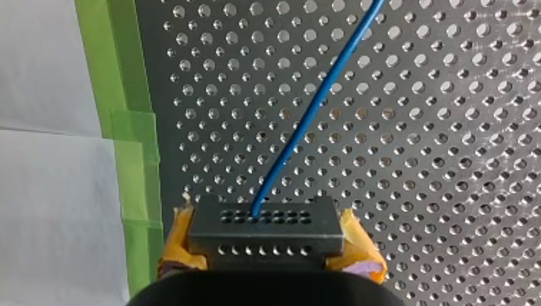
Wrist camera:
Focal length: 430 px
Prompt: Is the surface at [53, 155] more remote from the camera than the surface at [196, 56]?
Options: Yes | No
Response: Yes

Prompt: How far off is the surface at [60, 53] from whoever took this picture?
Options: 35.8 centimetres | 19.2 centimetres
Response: 35.8 centimetres

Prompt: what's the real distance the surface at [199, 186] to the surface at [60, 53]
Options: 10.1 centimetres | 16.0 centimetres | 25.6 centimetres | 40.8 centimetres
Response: 16.0 centimetres

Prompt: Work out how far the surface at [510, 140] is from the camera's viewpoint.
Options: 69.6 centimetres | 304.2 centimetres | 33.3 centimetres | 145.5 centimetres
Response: 33.3 centimetres

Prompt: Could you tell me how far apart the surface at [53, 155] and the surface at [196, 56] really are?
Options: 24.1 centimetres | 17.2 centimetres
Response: 17.2 centimetres

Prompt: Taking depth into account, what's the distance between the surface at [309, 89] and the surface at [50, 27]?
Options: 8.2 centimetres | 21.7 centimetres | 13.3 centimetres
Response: 21.7 centimetres

